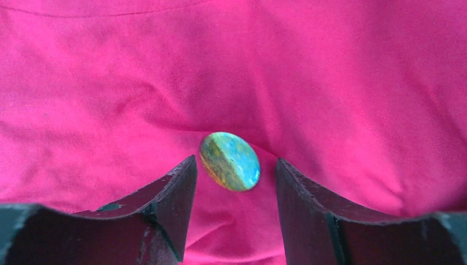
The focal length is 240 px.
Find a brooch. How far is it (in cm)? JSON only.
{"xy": [229, 161], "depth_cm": 13.9}
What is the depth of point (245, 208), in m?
0.161
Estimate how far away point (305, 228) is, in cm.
8.6
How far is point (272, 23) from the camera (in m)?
0.128
